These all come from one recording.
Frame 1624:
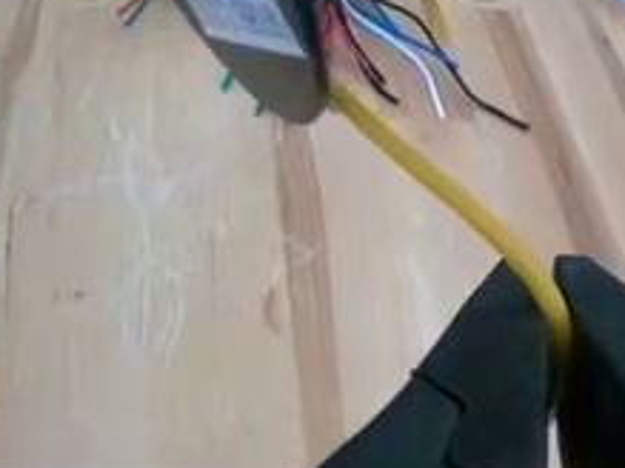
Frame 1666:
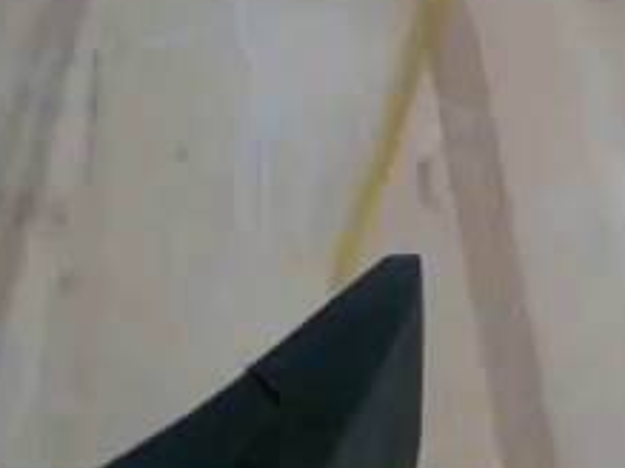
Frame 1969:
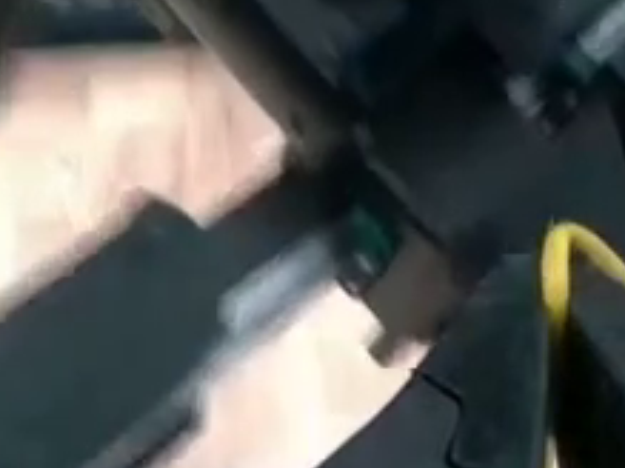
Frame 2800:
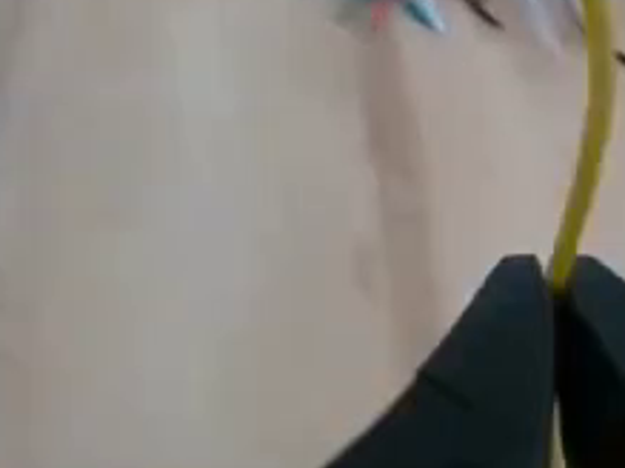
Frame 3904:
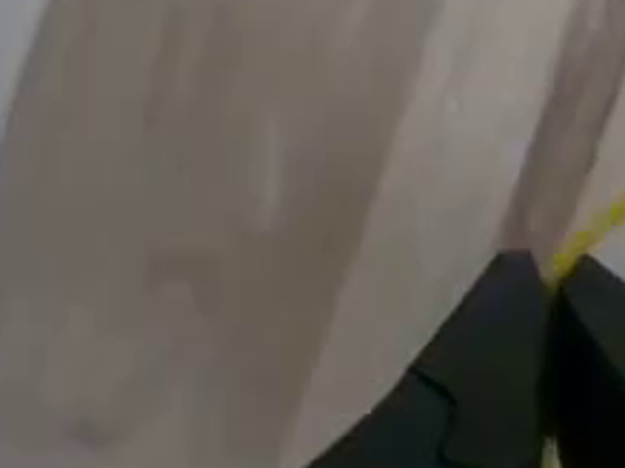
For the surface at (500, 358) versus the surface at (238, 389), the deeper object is the surface at (238, 389).
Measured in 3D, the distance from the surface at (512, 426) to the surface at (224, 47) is 0.066 meters.
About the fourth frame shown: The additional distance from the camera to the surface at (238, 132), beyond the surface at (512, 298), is 0.162 meters.
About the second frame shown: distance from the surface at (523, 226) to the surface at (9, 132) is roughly 0.123 meters
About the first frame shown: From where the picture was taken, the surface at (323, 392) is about 0.293 meters away.
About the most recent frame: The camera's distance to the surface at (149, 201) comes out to 0.117 meters.
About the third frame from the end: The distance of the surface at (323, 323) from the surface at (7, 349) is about 0.261 meters.
